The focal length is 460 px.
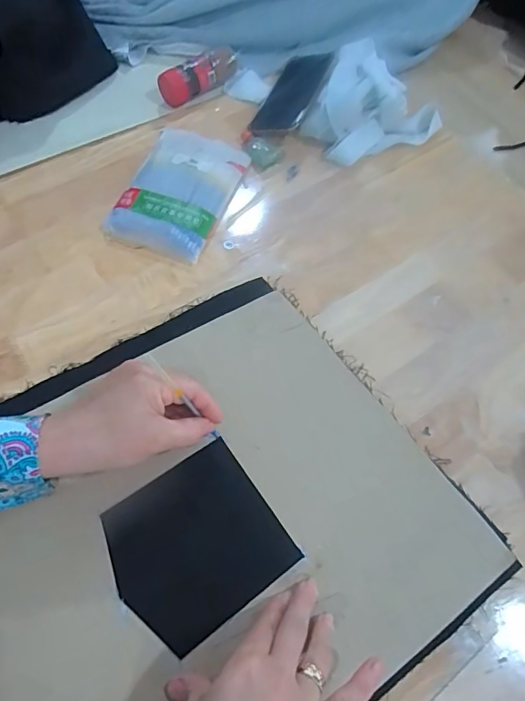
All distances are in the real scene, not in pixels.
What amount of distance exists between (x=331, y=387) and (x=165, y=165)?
1.063ft

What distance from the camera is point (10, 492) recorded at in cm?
32.0

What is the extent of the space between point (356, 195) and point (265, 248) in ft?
0.46

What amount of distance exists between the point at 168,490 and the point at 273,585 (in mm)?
108

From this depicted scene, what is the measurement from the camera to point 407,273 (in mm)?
505

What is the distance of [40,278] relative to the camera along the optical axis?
0.48 meters

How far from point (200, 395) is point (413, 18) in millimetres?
660

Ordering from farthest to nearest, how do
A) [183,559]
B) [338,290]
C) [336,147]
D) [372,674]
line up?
[336,147] → [338,290] → [183,559] → [372,674]

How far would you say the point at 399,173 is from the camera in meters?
0.57

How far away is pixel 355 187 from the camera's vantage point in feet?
1.82

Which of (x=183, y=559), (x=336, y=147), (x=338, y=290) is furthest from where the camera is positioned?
(x=336, y=147)

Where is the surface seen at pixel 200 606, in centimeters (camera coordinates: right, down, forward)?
(-4.5, 18.5, 33.6)

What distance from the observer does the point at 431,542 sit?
358 millimetres

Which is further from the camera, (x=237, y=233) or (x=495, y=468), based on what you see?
(x=237, y=233)

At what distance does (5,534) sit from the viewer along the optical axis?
0.35 metres

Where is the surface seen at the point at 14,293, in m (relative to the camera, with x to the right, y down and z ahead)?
(-0.251, -0.058, 0.470)

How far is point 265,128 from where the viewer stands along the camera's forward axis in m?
0.58

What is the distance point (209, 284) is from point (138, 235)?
0.10 meters

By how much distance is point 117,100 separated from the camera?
2.031 ft

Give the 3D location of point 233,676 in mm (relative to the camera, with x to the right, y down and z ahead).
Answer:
(-17, 183, 260)

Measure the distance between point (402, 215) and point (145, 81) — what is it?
15.59 inches

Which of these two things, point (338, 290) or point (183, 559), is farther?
point (338, 290)
